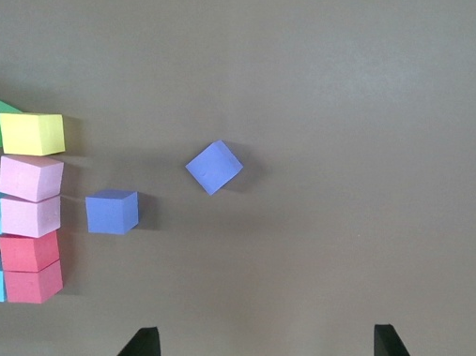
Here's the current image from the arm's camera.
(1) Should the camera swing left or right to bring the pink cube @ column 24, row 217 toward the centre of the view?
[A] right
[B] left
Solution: [B] left
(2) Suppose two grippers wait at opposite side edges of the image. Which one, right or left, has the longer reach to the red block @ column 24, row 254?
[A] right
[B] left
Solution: [A] right
